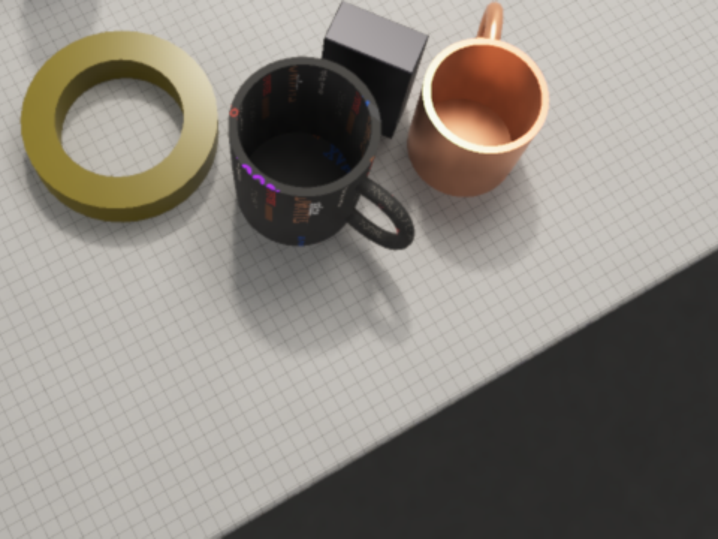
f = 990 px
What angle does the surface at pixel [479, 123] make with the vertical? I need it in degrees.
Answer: 90°.
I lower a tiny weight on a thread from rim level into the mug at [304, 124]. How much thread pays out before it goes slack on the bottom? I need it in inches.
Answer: 3 in.
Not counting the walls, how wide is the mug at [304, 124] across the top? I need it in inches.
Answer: 3 in.
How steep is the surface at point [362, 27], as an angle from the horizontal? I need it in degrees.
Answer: 0°.
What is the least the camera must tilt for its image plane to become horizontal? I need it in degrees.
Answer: 18°.
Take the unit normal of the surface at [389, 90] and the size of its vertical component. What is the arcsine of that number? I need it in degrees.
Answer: 0°.
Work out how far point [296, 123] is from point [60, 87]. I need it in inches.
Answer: 6 in.
